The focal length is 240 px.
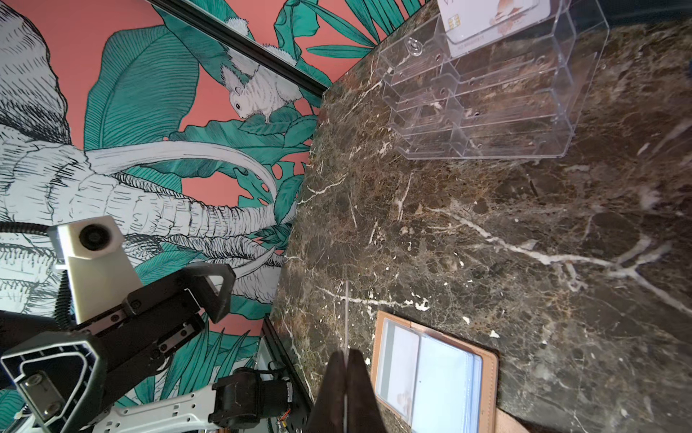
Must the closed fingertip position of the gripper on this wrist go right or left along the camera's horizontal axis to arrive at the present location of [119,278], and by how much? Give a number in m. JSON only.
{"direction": "left", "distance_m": 0.208}

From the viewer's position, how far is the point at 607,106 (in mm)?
192

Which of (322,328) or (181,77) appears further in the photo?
(181,77)

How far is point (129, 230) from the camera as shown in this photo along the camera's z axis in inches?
24.07

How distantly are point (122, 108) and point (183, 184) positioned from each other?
0.202 metres

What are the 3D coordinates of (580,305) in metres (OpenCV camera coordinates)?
(0.178, 0.056, 0.182)

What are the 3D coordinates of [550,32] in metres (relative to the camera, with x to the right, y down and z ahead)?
(0.156, -0.135, 0.182)

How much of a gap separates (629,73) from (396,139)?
261 mm

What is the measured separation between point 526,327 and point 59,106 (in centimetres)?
90.6

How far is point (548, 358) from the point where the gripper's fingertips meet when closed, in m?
0.196

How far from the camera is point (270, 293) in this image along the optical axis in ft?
2.673

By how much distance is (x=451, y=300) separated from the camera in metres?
0.270

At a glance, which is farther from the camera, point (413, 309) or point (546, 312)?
point (413, 309)

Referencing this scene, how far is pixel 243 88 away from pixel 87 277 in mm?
662

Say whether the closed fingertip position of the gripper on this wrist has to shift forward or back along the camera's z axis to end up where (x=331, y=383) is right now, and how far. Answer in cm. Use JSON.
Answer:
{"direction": "back", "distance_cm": 2.1}

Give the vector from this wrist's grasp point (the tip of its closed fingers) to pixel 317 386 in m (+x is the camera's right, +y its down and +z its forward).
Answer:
(-0.047, 0.233, 0.362)

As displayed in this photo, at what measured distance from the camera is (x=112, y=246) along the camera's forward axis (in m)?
0.222

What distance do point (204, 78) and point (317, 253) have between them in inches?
21.63

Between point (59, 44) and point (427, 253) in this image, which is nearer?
point (427, 253)

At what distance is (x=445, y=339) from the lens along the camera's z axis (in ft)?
0.857

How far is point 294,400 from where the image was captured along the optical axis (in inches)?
19.97

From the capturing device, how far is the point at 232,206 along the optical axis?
729mm

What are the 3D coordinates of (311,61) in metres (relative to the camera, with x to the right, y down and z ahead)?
(-0.091, -0.444, 0.706)

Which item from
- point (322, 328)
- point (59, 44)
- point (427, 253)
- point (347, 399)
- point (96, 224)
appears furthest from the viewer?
point (59, 44)

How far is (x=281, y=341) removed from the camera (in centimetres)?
64.6

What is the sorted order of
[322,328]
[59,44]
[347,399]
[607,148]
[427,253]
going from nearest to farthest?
[347,399]
[607,148]
[427,253]
[322,328]
[59,44]

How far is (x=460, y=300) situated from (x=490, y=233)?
0.240ft
